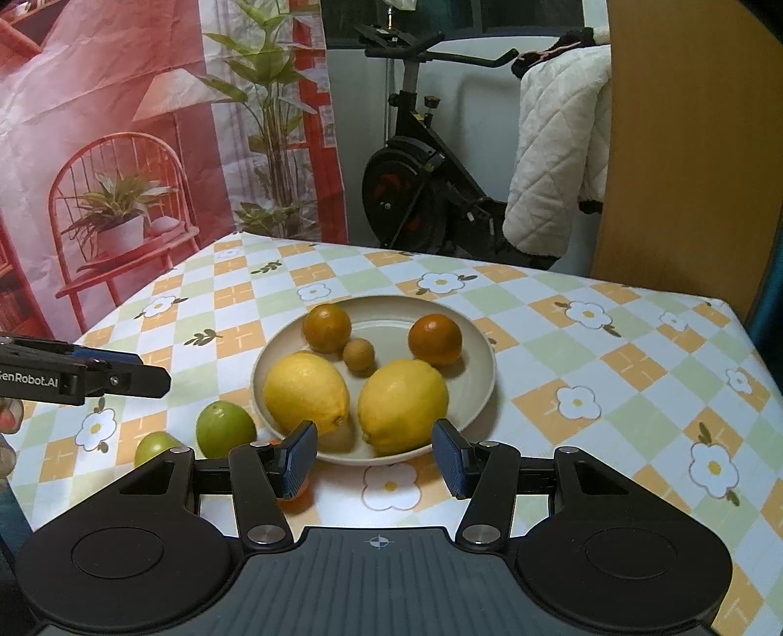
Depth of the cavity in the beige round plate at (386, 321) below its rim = 2.2 cm
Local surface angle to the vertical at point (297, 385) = 61°
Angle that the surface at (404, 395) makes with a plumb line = 68°
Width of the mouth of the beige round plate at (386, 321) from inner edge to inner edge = 18.9 cm
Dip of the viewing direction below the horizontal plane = 34°
